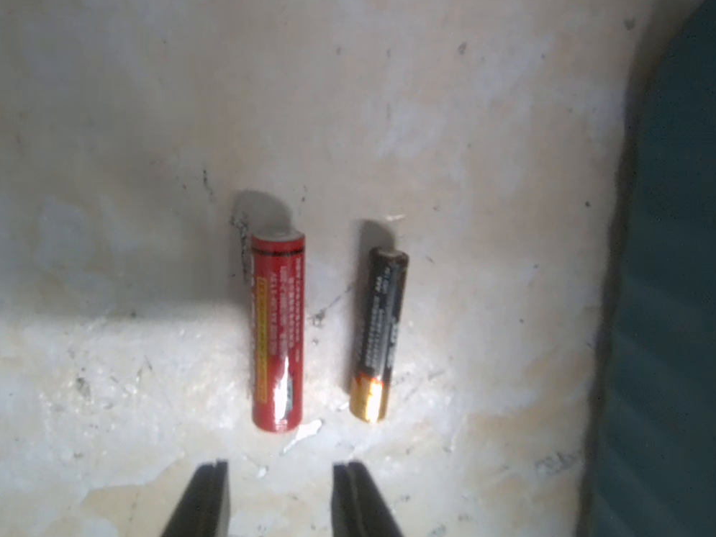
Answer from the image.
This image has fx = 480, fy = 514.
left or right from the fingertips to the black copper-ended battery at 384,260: right
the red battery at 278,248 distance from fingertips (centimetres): 5
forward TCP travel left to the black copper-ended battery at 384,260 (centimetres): 4
